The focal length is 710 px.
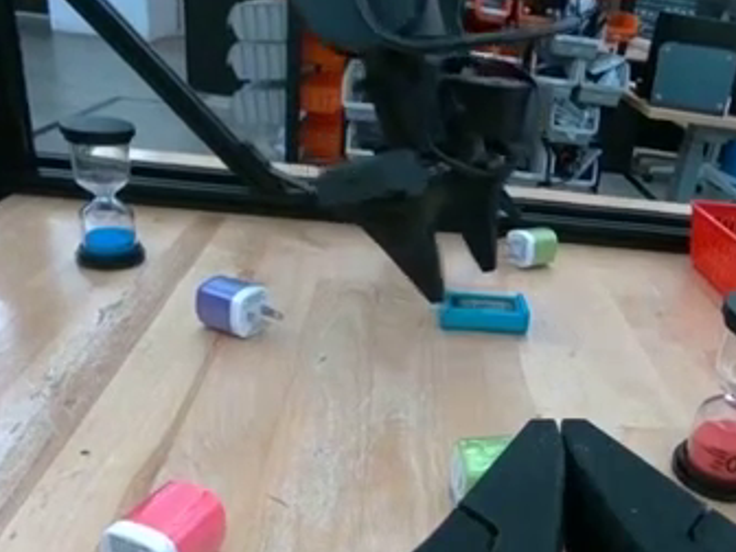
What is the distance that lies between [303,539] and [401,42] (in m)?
0.24

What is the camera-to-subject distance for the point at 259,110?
255.8 cm

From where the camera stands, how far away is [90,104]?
140.21 inches

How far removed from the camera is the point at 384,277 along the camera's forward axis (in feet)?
1.83

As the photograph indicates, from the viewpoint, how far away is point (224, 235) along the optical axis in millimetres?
621

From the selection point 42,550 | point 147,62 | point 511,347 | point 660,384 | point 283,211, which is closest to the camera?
point 42,550

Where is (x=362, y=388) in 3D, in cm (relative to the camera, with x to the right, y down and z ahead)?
(-0.2, 6.5, 41.0)

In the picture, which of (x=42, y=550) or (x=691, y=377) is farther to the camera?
(x=691, y=377)

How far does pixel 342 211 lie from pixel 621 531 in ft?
1.20

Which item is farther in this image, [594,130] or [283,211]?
[594,130]

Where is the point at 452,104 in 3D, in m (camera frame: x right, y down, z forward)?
(0.053, -0.105, 0.439)

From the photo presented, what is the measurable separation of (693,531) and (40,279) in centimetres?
51.8

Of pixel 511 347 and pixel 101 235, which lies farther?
pixel 101 235

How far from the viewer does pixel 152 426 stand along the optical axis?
0.37m

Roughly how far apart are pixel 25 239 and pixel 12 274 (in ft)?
0.22

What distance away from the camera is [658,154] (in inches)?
131.22

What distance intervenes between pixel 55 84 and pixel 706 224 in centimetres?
380.4

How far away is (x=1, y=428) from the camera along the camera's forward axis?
365 millimetres

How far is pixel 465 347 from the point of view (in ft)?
1.51

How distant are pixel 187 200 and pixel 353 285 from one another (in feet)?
0.68

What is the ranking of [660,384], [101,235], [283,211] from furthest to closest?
[283,211] > [101,235] > [660,384]

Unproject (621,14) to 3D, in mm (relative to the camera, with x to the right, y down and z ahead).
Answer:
(710, -736, 1947)

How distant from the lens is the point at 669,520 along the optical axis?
0.07 metres
